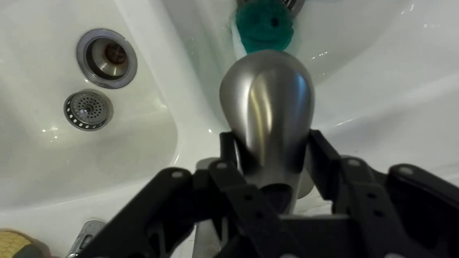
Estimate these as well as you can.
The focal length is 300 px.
**Question:** Width of the drain strainer at pixel (86,105) please. I need it in cm.
**Answer:** 8.3 cm

